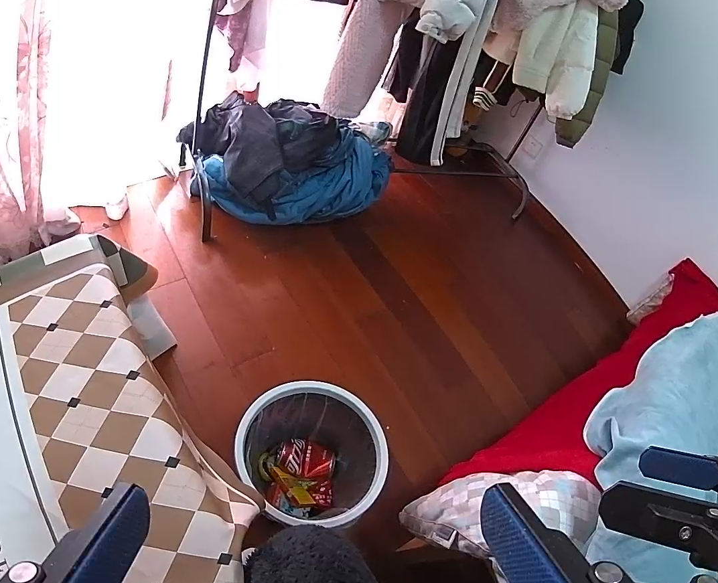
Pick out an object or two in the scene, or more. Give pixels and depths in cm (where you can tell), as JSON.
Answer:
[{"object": "light blue blanket", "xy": [706, 395]}, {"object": "checked pillow", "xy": [449, 501], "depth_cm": 56.8}, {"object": "white trash bin", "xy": [313, 453], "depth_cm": 76.3}, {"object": "red blanket", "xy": [603, 374]}, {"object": "wooden floor", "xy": [408, 309], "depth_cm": 124.1}]

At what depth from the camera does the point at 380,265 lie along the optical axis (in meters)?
1.320

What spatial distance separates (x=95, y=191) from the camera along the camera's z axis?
1.069m

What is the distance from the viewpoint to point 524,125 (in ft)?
5.615

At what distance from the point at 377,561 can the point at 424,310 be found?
739mm

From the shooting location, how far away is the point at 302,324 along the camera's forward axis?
108.7 cm

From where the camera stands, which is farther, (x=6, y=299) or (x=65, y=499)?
(x=6, y=299)

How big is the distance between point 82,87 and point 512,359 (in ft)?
4.839

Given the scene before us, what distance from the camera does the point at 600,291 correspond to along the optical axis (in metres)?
1.718

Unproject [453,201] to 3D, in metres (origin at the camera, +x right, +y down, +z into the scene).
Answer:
(0.409, -0.394, 1.718)

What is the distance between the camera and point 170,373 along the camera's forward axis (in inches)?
34.91

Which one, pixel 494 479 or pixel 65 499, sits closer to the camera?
pixel 65 499

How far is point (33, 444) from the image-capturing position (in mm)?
335

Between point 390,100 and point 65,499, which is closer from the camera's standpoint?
point 65,499

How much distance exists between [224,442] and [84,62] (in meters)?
1.003

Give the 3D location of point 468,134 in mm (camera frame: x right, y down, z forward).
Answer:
(574, -825, 1979)

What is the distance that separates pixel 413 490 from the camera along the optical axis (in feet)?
2.922

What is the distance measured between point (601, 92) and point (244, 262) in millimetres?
1322
